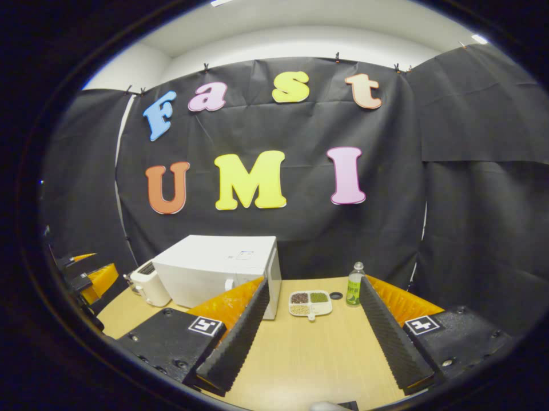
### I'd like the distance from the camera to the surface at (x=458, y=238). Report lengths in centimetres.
approx. 46.9 centimetres

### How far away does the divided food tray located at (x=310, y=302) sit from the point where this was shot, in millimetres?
approx. 581 millimetres

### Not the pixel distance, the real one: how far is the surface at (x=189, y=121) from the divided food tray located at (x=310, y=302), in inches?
approx. 45.0 inches

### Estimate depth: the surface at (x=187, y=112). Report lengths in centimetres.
approx. 83.2 centimetres

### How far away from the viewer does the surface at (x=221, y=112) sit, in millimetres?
approx. 862 millimetres

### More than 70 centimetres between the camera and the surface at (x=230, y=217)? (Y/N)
Y

